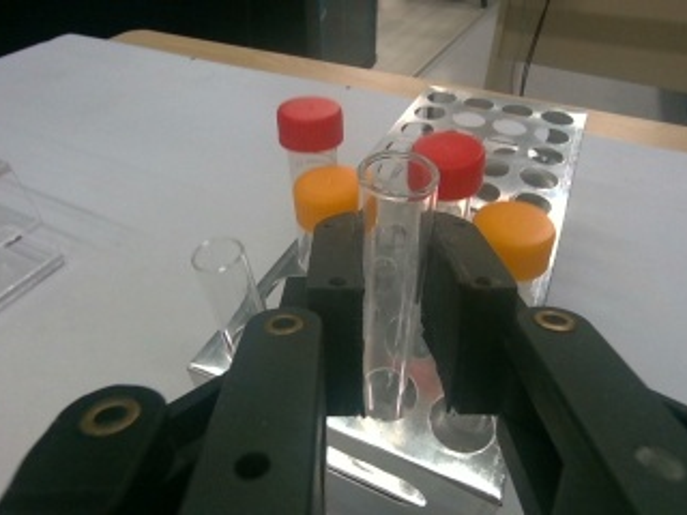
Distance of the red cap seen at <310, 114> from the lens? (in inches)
around 5.7 inches
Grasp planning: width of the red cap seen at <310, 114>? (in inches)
around 0.8 inches
